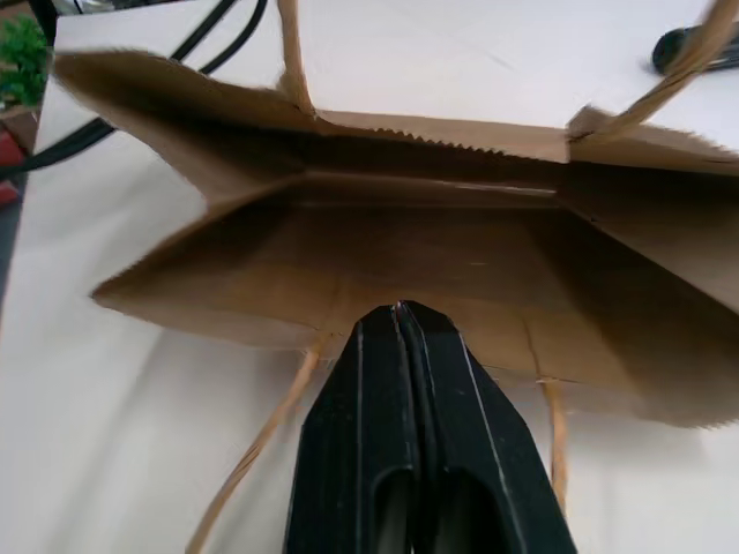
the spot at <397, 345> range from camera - 0.072 meters
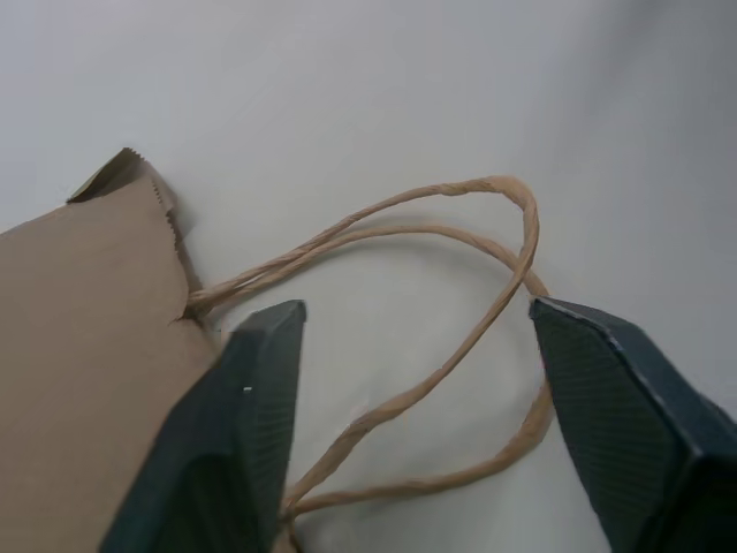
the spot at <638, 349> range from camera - 0.068 meters
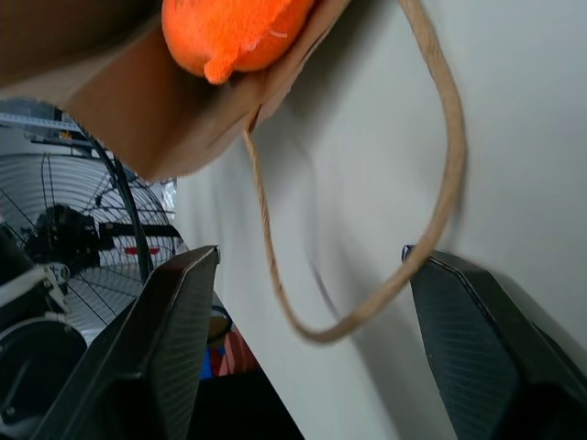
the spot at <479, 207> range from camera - 0.088 meters
